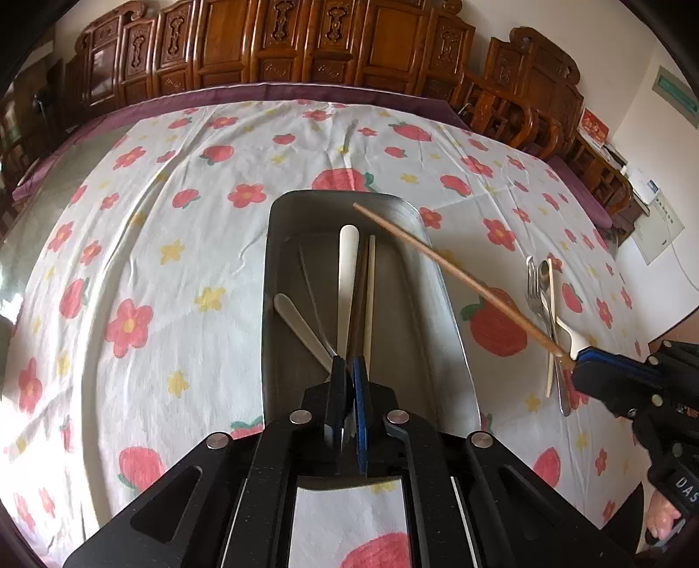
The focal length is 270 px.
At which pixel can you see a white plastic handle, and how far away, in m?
(347, 279), 0.187 m

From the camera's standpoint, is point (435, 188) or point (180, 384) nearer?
point (180, 384)

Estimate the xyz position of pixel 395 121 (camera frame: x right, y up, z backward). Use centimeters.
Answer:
(8.9, 34.1, -43.7)

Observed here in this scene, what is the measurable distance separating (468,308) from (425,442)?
20.0cm

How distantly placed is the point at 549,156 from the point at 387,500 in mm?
976

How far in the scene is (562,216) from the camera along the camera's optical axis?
1.305 feet

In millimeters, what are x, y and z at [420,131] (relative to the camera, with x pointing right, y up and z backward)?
(137, 318, -433)

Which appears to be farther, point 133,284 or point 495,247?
point 495,247

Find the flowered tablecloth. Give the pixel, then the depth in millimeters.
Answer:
[175,262], 214 millimeters

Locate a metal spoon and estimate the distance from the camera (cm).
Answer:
(544, 279), 27.4 cm

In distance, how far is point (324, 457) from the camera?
0.069 metres

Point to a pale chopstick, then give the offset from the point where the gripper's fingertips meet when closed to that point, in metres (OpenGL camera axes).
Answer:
[370,297], offset (0.017, 0.035, -0.084)

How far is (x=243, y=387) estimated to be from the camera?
174 millimetres

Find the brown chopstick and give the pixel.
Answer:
(459, 275)

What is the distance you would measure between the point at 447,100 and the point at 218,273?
4.085 feet

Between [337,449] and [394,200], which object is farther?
[394,200]

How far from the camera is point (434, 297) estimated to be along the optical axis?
19.0 cm

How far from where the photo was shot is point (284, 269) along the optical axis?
0.740 feet

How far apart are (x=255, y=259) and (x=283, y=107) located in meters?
0.376

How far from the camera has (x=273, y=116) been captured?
0.382 m

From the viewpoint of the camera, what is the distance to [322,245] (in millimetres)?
244

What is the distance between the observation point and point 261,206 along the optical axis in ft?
0.865
